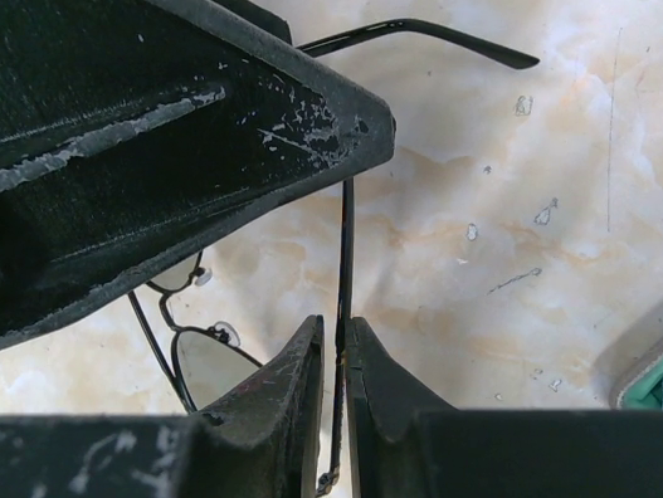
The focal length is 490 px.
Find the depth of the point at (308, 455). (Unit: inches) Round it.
4 in

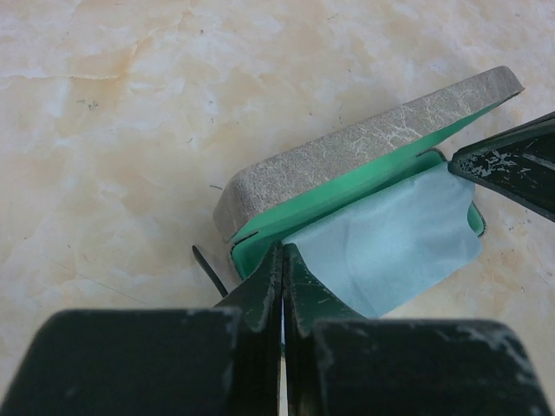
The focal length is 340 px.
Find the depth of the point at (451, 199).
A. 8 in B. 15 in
A

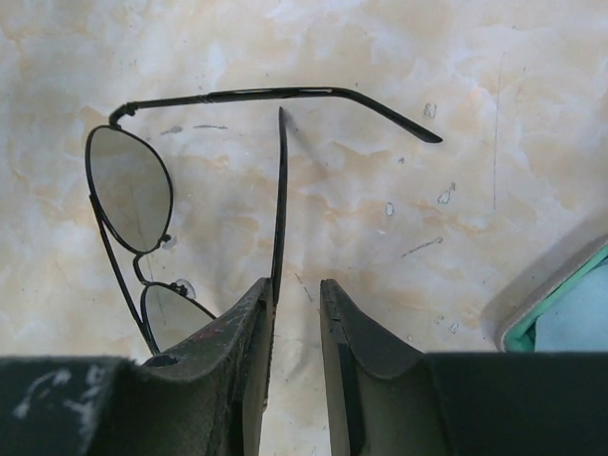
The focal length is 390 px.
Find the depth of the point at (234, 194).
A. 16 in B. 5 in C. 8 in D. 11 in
C

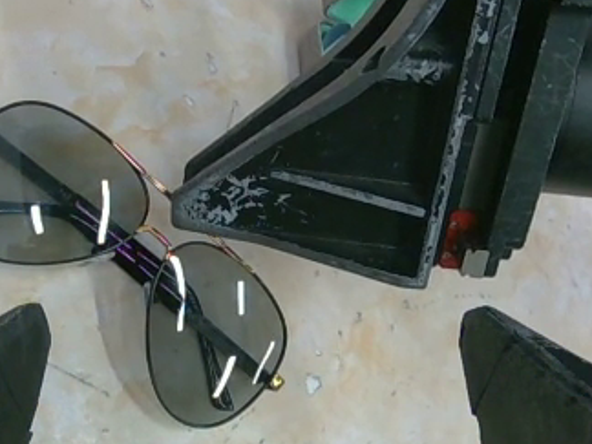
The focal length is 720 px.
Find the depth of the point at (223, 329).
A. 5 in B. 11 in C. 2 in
B

